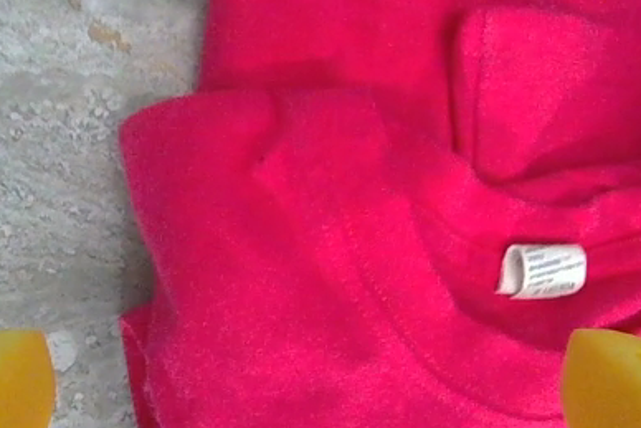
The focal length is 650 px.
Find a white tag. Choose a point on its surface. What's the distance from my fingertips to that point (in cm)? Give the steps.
Where the fingertips would meet: at (306, 367), depth ≈ 9.3 cm
White tag: at (541, 270), depth ≈ 19.6 cm
Ahead = object depth - fingertip depth = 19.6 - 9.3 = 10.3 cm
Right of the fingertips ≈ 7.3 cm
Down from the fingertips ≈ 0.9 cm
Straight-line distance = √(ahead² + right² + down²) = √(10.3² + 7.3² + 0.9²) = 12.7 cm
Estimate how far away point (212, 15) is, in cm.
17.9
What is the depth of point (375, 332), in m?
0.162
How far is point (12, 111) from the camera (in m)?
0.162
